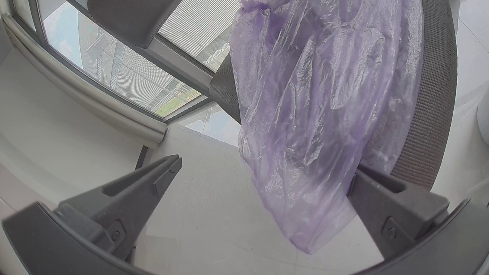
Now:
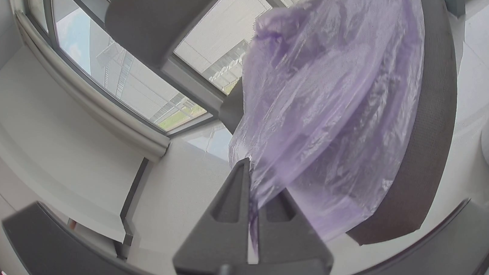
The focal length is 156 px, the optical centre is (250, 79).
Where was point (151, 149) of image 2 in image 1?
[150, 136]
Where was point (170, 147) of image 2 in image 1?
[167, 133]
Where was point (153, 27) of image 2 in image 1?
[137, 6]
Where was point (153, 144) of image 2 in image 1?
[151, 131]
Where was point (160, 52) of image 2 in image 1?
[144, 30]
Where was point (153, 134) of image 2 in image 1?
[150, 122]
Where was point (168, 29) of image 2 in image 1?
[152, 6]
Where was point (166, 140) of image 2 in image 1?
[163, 126]
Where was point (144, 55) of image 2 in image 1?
[129, 36]
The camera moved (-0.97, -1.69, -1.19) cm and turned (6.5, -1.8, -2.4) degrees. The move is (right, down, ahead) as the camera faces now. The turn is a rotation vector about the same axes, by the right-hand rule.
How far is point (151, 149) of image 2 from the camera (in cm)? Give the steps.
Same point in image 1: (150, 136)
Lens distortion: too large to triangulate
Depth by eye ≈ 171.1 cm
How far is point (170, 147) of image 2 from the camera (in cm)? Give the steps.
Same point in image 1: (167, 133)
Lens distortion: too large to triangulate
Depth by eye ≈ 176.4 cm
